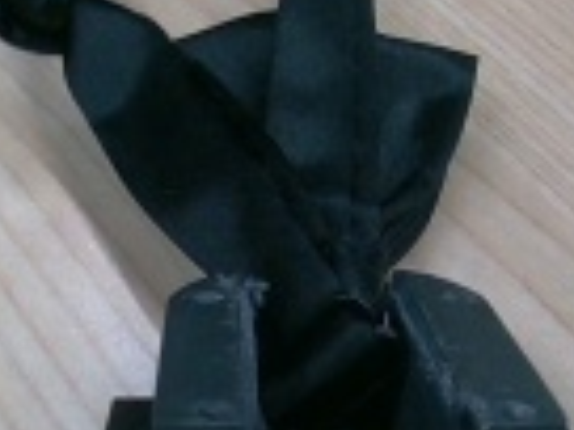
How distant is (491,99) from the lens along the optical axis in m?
0.144

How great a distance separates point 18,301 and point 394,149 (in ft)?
0.177

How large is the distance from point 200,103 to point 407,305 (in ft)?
0.103

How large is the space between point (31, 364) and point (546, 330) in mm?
66

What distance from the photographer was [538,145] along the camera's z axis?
0.138 meters

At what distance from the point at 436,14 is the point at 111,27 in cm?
6.5

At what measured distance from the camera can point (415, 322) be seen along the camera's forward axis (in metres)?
0.087

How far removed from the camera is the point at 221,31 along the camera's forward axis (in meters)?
0.123

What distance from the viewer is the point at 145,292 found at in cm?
12.2

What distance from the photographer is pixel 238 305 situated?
8.9 centimetres

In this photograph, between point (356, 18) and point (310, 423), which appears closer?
point (310, 423)

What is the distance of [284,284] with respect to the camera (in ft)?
0.307

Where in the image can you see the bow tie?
(284, 120)

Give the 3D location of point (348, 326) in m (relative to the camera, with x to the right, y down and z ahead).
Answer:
(0.006, 0.011, 0.088)

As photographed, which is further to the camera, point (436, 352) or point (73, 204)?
point (73, 204)

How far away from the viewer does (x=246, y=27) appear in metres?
0.122

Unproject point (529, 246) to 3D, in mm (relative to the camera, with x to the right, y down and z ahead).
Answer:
(33, 5, 127)
